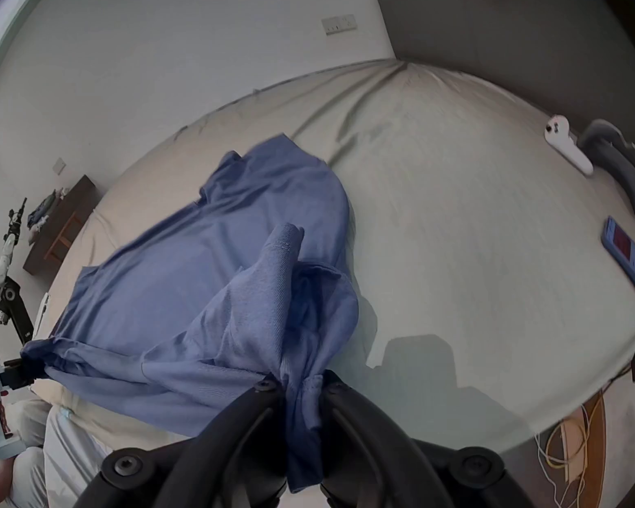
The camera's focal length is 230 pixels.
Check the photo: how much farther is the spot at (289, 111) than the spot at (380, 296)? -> Roughly 39.5 cm
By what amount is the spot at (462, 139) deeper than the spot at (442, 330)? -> Roughly 13.8 cm
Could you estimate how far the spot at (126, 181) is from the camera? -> Roughly 92.9 cm
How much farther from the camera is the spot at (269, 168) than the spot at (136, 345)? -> Roughly 13.5 cm
